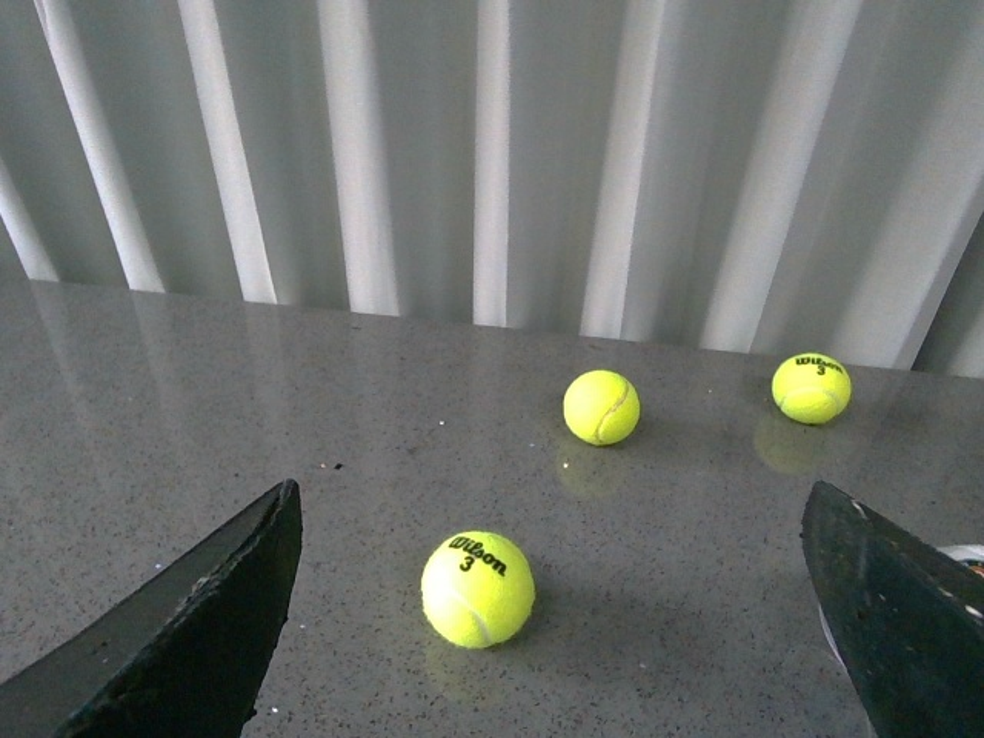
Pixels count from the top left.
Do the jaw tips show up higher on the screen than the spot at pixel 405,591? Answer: Yes.
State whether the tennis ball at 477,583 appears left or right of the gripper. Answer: My answer: left.
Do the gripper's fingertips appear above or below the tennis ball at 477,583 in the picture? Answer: In the picture, the gripper's fingertips are above the tennis ball at 477,583.
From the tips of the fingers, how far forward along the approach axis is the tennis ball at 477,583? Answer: About 16.4cm.
